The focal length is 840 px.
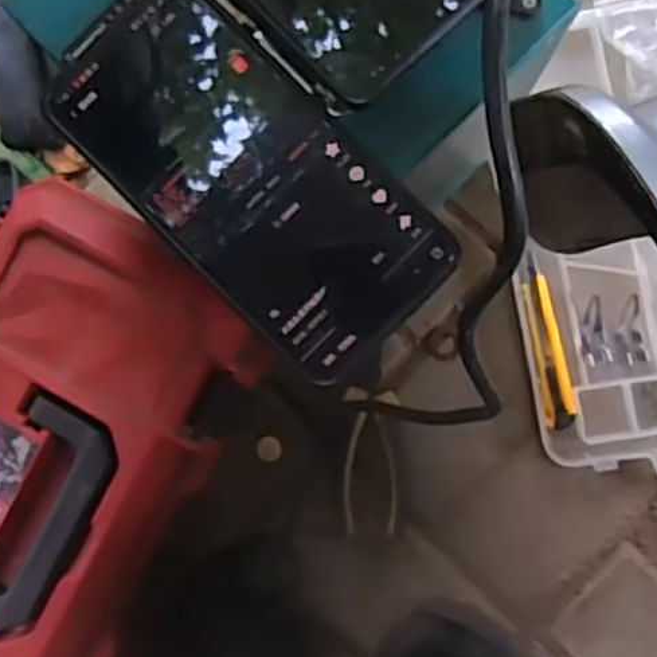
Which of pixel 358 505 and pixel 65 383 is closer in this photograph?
pixel 65 383

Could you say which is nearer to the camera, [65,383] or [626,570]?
[65,383]

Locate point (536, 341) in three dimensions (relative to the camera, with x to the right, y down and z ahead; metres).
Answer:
(0.155, 0.009, 0.642)

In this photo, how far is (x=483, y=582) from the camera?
658 millimetres

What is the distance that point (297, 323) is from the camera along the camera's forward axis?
32.8 centimetres

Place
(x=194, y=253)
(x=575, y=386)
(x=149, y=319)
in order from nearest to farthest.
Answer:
(x=194, y=253) < (x=149, y=319) < (x=575, y=386)

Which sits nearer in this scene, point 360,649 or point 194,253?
point 194,253

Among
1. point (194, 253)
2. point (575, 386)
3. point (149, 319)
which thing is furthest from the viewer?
point (575, 386)

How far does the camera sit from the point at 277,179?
0.326 meters

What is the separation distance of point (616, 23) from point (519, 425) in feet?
1.030

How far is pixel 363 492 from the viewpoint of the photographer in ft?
2.156

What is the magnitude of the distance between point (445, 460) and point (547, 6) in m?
0.402

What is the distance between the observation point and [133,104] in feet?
1.060

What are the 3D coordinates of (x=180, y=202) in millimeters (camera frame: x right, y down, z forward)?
(-58, -50, 325)

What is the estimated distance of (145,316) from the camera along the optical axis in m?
0.504

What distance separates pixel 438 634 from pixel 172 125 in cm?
44.3

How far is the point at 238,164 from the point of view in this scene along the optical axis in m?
0.324

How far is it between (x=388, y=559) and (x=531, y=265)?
24.5 centimetres

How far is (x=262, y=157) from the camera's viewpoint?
12.75 inches

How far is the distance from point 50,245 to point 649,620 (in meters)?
0.503

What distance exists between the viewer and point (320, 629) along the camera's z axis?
25.73 inches

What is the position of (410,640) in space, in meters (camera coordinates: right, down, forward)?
(0.057, 0.218, 0.627)

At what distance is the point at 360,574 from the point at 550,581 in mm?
140
